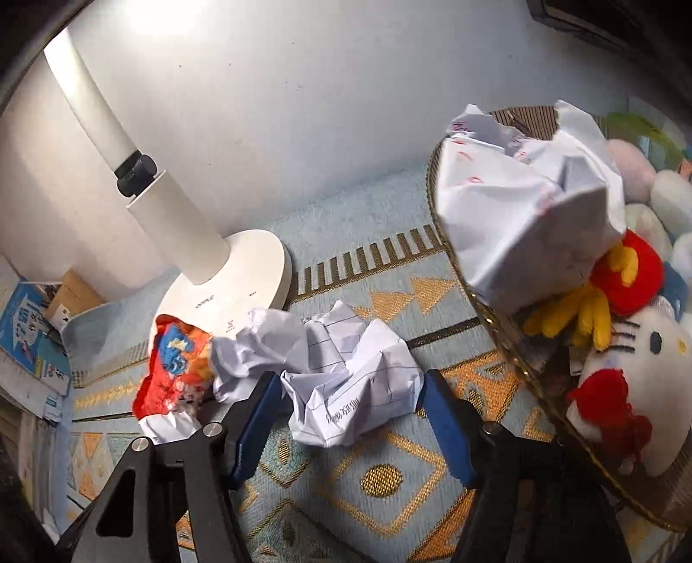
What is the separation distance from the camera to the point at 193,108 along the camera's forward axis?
6.52 inches

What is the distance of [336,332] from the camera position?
12.7cm

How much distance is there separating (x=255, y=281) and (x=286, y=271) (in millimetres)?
25

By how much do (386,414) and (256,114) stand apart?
0.846 ft

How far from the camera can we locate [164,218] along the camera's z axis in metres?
0.166

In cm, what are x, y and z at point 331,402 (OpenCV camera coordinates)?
(-0.6, 3.6, 9.5)

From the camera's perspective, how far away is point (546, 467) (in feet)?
0.164

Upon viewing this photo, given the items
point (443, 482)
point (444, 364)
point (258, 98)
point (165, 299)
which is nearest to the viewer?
point (443, 482)

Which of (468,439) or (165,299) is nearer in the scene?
(468,439)

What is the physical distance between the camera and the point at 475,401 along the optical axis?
0.112 m

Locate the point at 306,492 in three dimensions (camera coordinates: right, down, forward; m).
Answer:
(-0.021, 0.093, 0.110)

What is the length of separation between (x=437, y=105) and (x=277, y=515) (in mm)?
344

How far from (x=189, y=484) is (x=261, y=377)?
0.191ft

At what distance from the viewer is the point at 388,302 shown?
16.2 centimetres

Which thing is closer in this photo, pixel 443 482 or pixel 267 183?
pixel 443 482

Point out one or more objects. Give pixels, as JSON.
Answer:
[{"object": "red bow", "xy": [604, 397]}, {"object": "gold-rimmed basket", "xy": [485, 312]}]

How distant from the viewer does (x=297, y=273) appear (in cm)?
20.5

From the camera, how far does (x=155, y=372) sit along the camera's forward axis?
0.134 meters
